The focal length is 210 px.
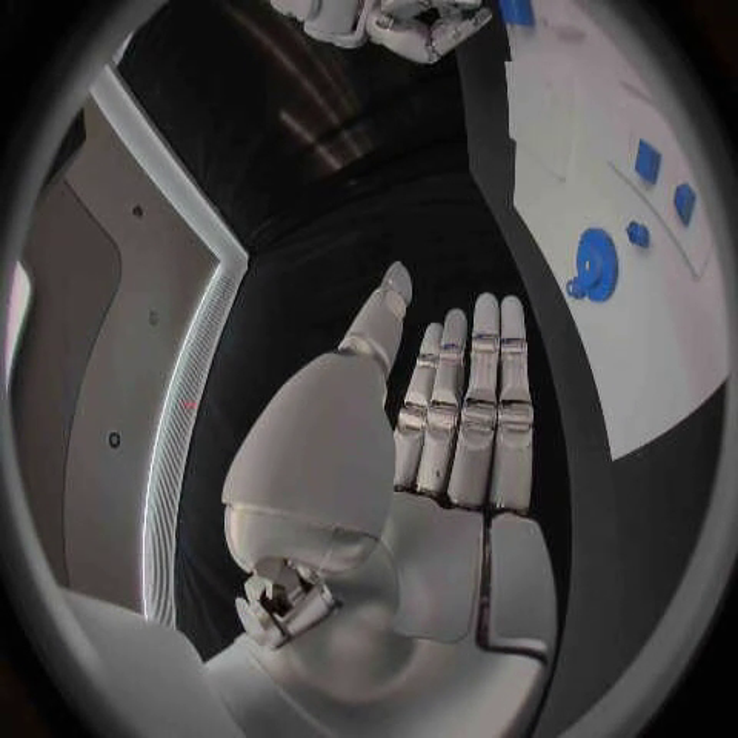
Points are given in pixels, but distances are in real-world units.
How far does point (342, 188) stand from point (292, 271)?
538 mm

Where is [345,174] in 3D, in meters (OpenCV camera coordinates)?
(-0.154, -0.963, 1.088)

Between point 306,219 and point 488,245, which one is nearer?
point 488,245

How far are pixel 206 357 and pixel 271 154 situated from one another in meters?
1.126

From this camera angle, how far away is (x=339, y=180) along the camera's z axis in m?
1.121

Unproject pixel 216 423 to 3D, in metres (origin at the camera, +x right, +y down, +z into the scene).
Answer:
(-0.854, 0.244, 0.967)

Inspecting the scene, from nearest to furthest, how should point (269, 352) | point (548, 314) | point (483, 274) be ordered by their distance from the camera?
point (548, 314) < point (483, 274) < point (269, 352)

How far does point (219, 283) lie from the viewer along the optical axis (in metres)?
1.267

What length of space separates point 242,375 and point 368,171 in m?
1.195

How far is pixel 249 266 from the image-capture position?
4.681ft

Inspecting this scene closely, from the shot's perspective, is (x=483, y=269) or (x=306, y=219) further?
(x=306, y=219)

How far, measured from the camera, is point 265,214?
1.329 meters

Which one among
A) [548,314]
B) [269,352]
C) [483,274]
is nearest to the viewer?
[548,314]

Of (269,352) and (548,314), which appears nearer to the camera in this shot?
(548,314)

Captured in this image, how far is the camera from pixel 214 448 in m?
0.915

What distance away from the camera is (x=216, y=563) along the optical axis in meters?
0.690

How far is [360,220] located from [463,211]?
580 millimetres

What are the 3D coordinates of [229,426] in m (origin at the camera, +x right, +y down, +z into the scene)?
(-0.721, 0.239, 0.924)

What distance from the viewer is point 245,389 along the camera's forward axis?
96.8 centimetres

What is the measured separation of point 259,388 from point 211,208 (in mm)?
1394

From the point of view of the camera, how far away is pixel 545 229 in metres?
0.215

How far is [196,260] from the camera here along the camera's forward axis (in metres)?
1.129

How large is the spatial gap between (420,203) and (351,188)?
1.534ft
